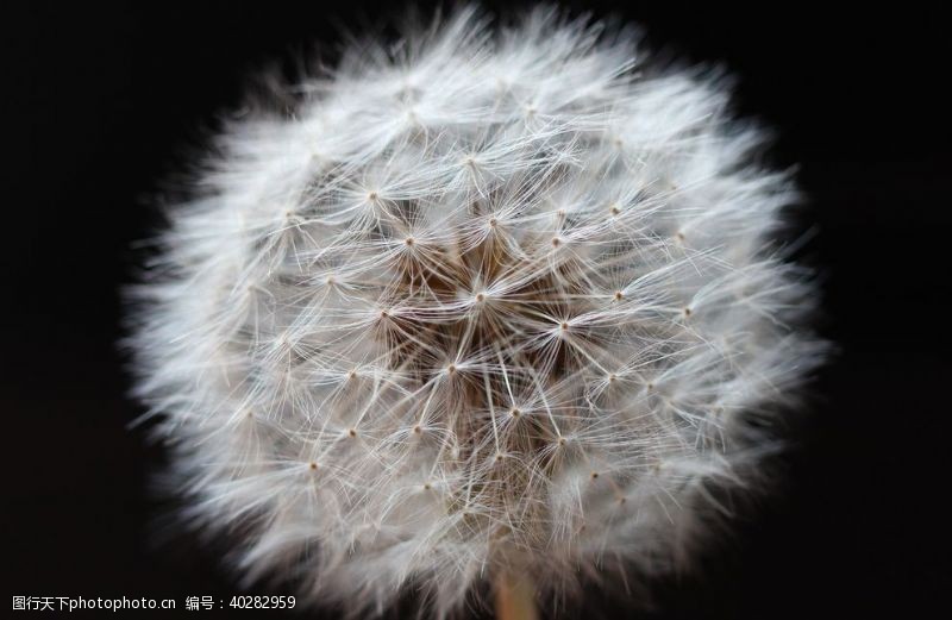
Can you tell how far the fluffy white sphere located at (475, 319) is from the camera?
0.077 m.
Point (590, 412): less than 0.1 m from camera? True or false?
True.
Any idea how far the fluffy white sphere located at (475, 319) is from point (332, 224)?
0.011 m.
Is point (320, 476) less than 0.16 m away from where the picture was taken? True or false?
True.
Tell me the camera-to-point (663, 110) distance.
0.087 m.
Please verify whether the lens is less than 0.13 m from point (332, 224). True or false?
True.
